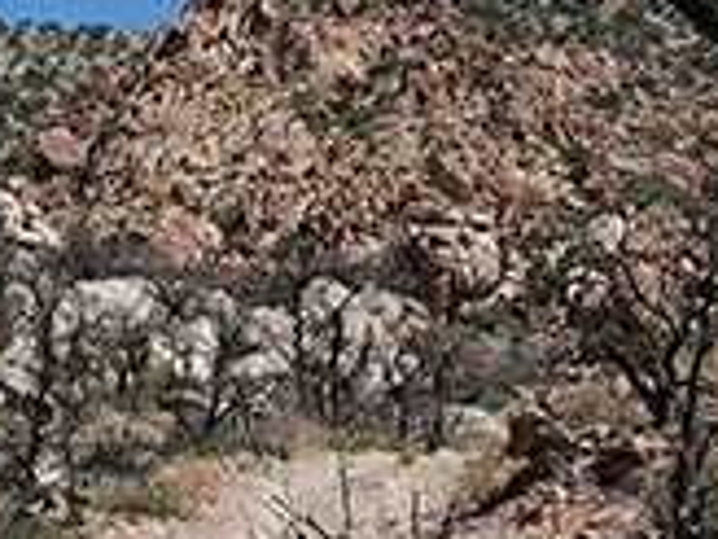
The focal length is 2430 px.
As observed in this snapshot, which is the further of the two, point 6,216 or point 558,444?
point 6,216

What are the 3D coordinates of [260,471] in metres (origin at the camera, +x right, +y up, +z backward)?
(-0.95, -1.93, -23.85)

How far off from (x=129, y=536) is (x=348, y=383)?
11264mm

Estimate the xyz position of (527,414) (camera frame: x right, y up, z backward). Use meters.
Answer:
(1.36, -1.23, -21.92)

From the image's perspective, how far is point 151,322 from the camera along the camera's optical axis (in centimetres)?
3369

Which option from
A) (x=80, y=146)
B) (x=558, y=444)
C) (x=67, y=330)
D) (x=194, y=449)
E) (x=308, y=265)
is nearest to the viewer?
(x=558, y=444)

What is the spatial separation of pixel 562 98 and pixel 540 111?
1036mm

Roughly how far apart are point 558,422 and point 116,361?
35.0 ft

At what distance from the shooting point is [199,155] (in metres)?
48.6

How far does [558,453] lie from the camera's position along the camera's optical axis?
20.7 m

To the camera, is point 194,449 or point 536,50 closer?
point 194,449

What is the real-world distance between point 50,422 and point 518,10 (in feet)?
113

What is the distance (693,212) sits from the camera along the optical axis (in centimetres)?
4120

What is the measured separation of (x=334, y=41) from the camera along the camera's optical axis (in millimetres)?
52232

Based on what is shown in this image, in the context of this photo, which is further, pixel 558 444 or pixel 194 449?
pixel 194 449

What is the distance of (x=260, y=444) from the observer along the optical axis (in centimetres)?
2495

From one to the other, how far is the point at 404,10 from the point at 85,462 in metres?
31.8

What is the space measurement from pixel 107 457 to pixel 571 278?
16456 millimetres

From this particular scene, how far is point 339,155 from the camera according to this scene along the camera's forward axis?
48166 mm

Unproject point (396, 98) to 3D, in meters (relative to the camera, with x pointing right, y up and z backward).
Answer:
(0.66, 3.42, -50.40)

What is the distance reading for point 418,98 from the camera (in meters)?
50.4

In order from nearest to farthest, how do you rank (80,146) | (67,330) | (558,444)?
(558,444)
(67,330)
(80,146)

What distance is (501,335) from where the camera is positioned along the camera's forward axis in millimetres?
37641
